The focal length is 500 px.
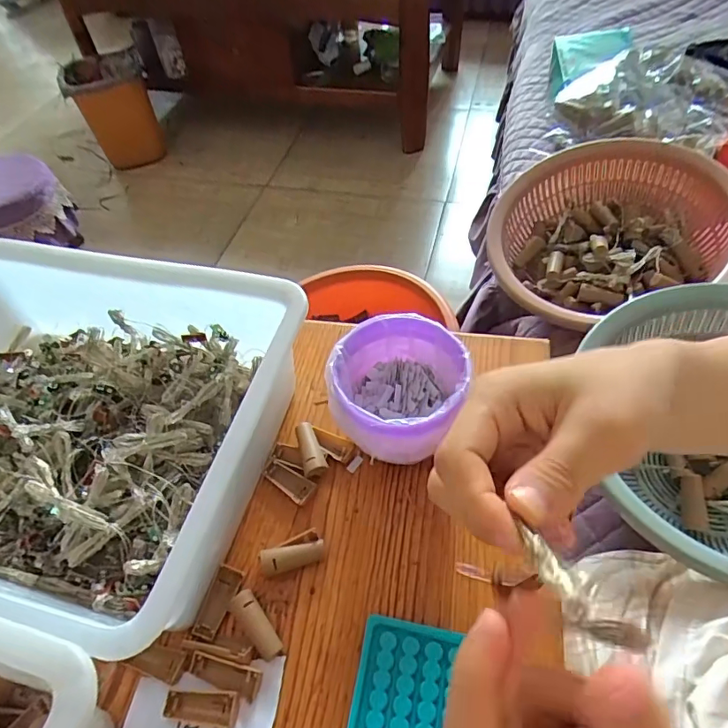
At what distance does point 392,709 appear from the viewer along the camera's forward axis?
32.4 cm

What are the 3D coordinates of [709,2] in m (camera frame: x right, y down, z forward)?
(0.745, -0.779, 1.087)

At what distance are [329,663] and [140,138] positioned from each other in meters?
1.698

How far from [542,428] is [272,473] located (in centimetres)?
29.6

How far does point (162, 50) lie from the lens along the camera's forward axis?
166.2 centimetres

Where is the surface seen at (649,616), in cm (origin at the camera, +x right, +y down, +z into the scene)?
(20.9, 18.4, 36.9)

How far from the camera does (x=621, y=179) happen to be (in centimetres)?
66.7

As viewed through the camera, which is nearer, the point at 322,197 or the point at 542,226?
the point at 542,226

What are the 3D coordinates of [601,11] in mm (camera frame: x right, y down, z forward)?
(513, -761, 1091)

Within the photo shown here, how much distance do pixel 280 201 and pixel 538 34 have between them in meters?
0.811

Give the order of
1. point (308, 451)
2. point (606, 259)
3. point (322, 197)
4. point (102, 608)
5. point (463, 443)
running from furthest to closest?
1. point (322, 197)
2. point (606, 259)
3. point (308, 451)
4. point (102, 608)
5. point (463, 443)

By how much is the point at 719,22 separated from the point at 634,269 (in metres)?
0.865

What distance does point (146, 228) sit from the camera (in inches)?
59.50

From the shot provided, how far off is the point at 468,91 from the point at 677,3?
0.926 meters

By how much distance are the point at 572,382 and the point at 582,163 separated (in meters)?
0.587

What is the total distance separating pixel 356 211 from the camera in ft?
5.004

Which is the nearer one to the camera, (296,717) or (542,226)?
(296,717)

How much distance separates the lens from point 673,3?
108.6cm

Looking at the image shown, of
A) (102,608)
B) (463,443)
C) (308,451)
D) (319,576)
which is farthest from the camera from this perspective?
(308,451)

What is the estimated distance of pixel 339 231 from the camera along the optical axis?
1.443 m

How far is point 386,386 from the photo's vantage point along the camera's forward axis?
0.444 m

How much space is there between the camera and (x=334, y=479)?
435 mm

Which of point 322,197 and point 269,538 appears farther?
point 322,197
